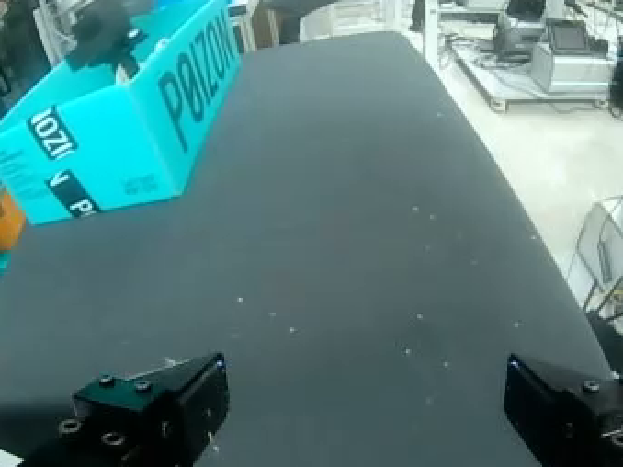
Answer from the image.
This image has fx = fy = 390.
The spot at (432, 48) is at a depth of 52 in.
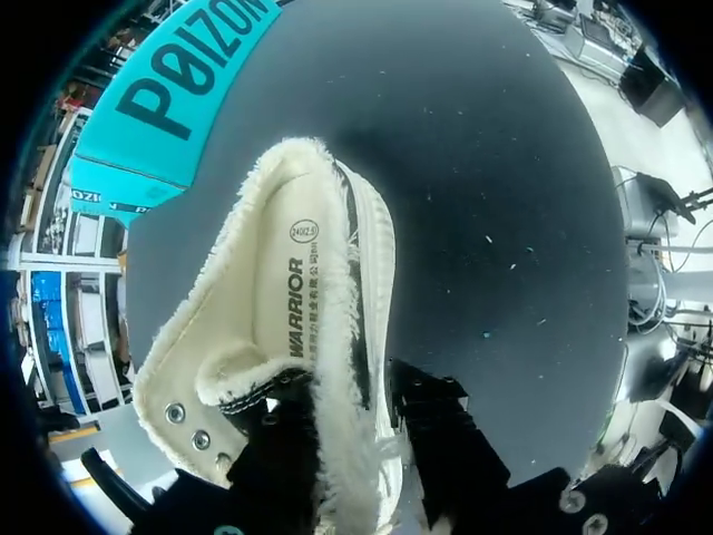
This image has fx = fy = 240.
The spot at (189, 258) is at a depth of 7 in.
